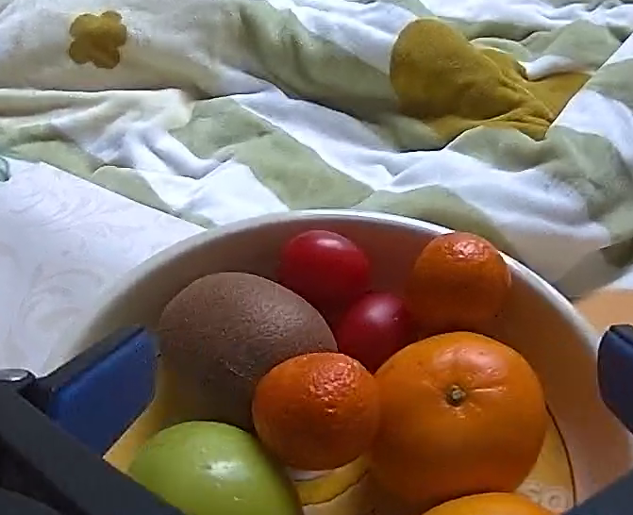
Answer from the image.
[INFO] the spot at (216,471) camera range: 18 centimetres.
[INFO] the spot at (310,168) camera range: 58 centimetres.
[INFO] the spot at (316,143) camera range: 61 centimetres.
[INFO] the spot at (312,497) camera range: 22 centimetres.
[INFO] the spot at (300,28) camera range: 65 centimetres.
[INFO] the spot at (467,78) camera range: 59 centimetres.
